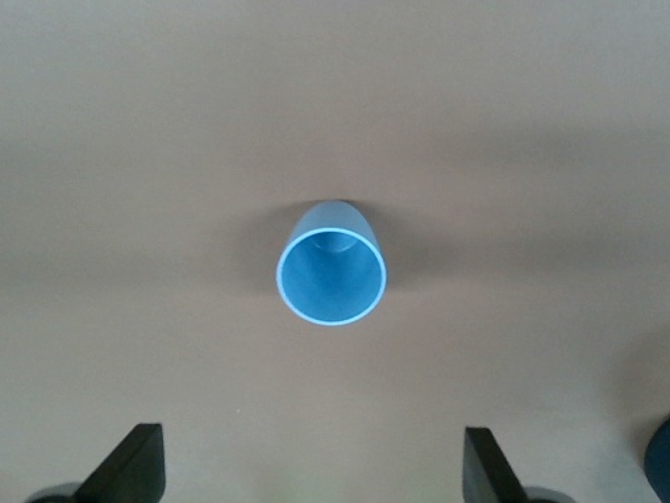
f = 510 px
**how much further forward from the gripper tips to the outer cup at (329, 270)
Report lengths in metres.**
0.282

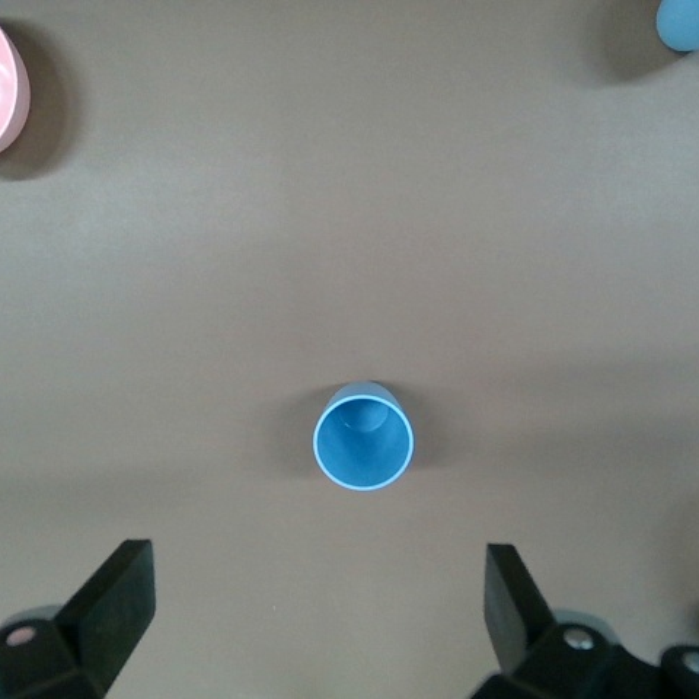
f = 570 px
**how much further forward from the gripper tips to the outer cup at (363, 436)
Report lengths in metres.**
0.370

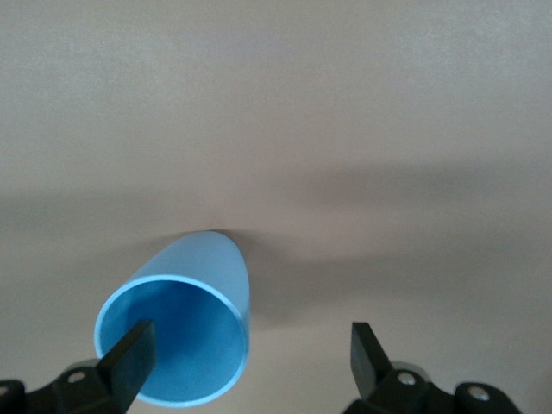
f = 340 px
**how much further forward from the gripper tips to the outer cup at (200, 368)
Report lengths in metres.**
0.028

